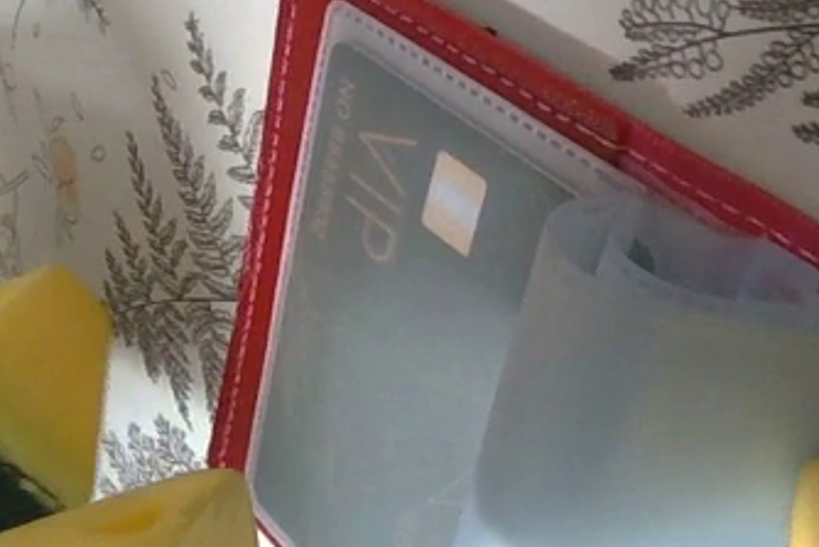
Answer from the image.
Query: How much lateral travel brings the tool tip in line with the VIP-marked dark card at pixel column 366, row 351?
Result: Measured sideways from the fingers, the position of the VIP-marked dark card at pixel column 366, row 351 is 0.023 meters to the left.
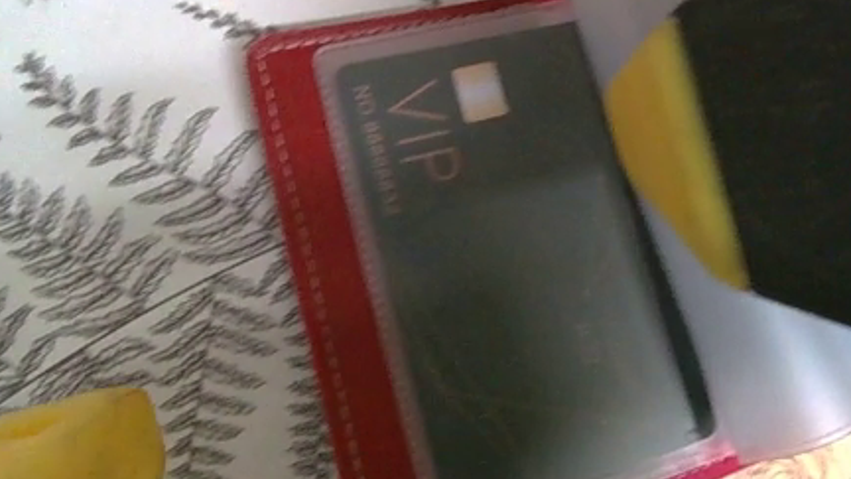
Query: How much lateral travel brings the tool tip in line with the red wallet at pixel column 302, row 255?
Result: Measured sideways from the fingers, the position of the red wallet at pixel column 302, row 255 is 0.042 meters to the left.
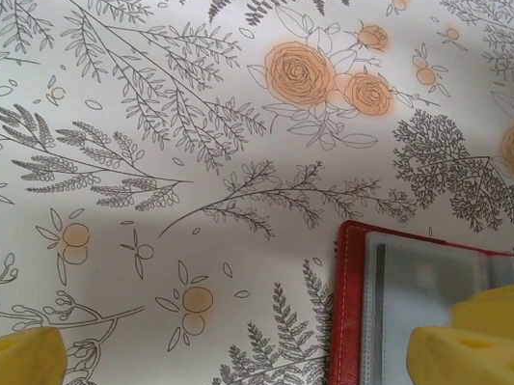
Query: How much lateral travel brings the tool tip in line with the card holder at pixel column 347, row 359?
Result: Measured sideways from the fingers, the position of the card holder at pixel column 347, row 359 is 0.043 meters to the right.
